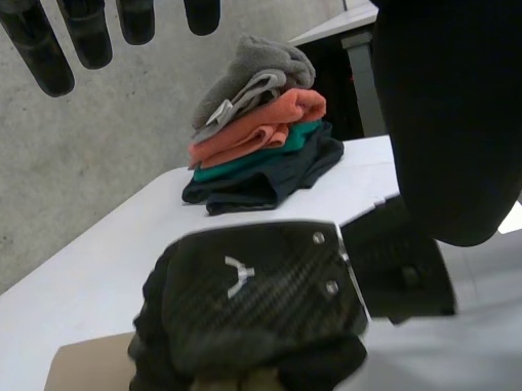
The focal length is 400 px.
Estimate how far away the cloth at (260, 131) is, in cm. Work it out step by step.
Real span ~ 23.4 cm
Endpoints: (200, 165), (322, 97)
Apparent span = sqrt((322 - 200)**2 + (165 - 97)**2) = 140 px
Depth = focal length * real span / apparent span = 400 * 23.4 / 140 = 66.9 cm
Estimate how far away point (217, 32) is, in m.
1.300
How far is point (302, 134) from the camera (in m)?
0.654
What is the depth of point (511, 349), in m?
0.276
